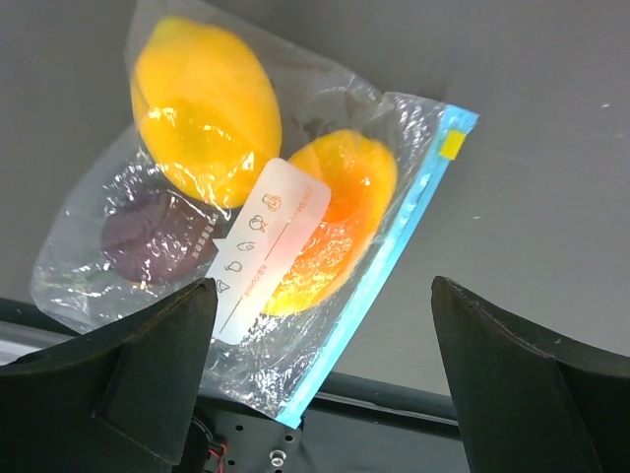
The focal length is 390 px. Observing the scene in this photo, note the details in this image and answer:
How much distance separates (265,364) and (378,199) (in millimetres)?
129

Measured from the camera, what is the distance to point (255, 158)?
6.75 inches

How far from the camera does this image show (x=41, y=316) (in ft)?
0.93

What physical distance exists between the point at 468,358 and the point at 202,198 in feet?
0.45

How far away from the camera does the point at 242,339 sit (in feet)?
0.77

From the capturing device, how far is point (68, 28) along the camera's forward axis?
209 millimetres

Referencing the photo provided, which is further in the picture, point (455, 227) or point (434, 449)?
point (434, 449)

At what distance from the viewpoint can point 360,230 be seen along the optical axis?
7.79 inches

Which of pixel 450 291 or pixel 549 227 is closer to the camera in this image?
pixel 450 291

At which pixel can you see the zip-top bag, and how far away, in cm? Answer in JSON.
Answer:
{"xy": [266, 246], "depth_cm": 19.0}

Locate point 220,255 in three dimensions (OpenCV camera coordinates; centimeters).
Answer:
(-5.1, 0.9, 19.6)

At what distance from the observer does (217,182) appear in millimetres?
177

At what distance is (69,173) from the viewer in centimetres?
24.0

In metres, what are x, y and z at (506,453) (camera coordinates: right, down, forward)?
(0.042, 0.049, 0.085)

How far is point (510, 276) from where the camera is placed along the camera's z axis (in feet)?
0.85

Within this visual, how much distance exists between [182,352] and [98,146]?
0.582 feet

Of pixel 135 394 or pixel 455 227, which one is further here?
pixel 455 227

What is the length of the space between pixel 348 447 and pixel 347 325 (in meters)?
0.15

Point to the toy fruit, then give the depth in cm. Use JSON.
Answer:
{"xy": [207, 108], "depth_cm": 16.3}
